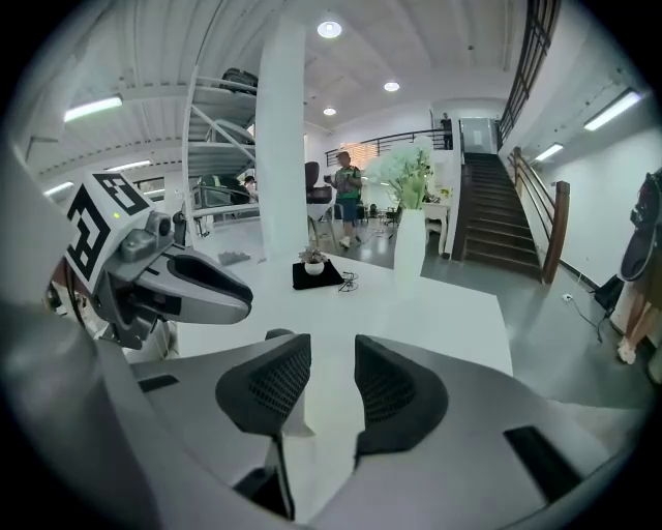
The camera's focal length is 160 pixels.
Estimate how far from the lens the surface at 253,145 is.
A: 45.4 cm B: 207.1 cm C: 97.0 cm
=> C
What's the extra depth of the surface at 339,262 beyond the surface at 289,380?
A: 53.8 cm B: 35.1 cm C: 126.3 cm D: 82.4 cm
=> A
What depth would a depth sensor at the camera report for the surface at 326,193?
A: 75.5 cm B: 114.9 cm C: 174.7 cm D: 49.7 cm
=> C
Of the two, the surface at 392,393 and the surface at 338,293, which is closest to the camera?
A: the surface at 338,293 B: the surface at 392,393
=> B
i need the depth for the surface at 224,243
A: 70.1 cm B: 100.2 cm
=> B
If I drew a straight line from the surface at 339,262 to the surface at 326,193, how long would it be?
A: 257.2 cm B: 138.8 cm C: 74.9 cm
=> B
